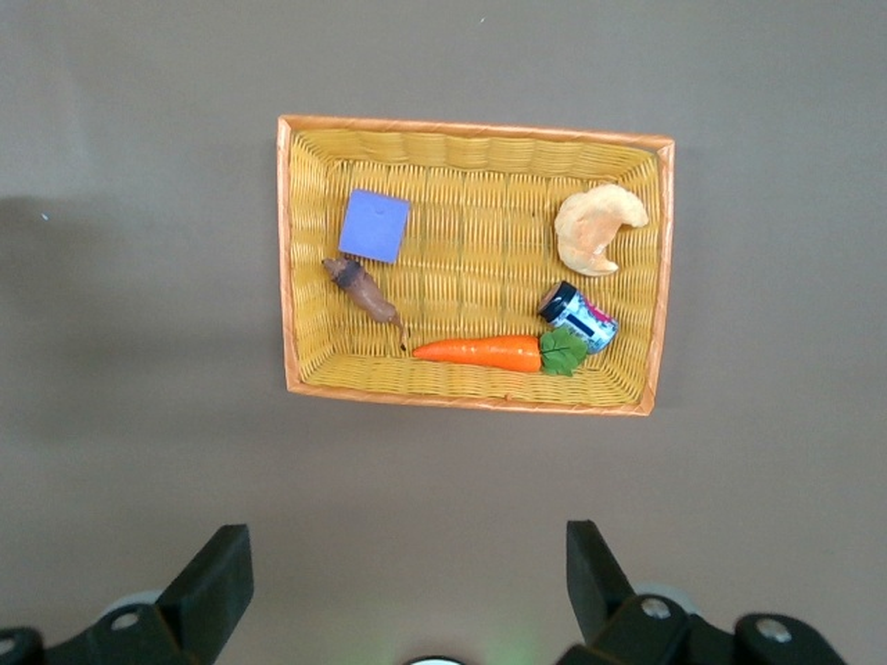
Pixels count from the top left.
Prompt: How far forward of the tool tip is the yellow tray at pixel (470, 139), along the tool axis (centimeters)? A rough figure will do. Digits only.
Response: 39

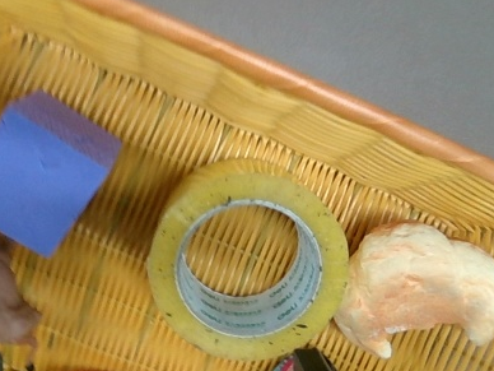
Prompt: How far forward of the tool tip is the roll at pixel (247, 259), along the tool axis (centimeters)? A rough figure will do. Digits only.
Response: 16

